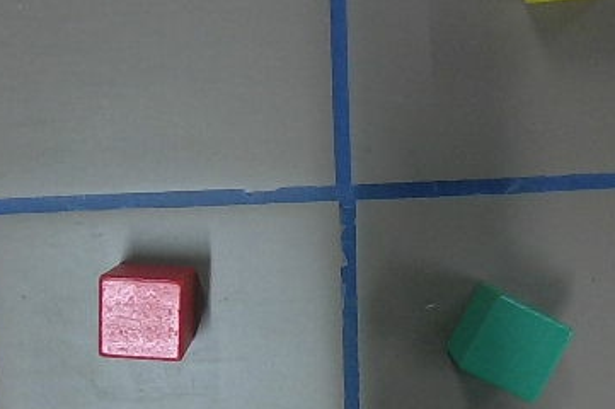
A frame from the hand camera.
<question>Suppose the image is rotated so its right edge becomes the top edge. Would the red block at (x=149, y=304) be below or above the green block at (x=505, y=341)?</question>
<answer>below</answer>
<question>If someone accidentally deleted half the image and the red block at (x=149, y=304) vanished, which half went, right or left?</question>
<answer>left</answer>
